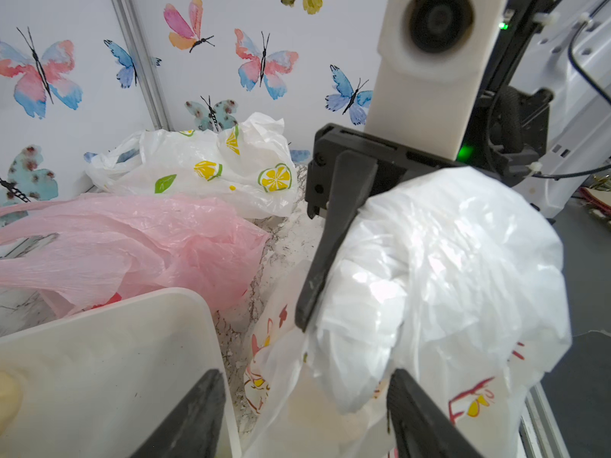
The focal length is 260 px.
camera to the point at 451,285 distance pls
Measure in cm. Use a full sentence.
From the look of it, the point at 451,285 is 8.5 centimeters from the camera.
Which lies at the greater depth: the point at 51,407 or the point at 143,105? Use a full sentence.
Comparing the point at 51,407 with the point at 143,105, the object at greater depth is the point at 143,105.
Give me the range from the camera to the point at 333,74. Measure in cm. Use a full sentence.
The point at 333,74 has a depth from the camera of 59.3 centimeters.
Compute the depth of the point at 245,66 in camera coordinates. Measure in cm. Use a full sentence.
The z-distance from the camera to the point at 245,66 is 61.4 centimeters.
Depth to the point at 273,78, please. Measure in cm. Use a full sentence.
The estimated depth of the point at 273,78 from the camera is 62.2 centimeters.
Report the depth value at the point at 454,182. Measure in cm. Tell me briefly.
The point at 454,182 sits 9.8 centimeters from the camera.
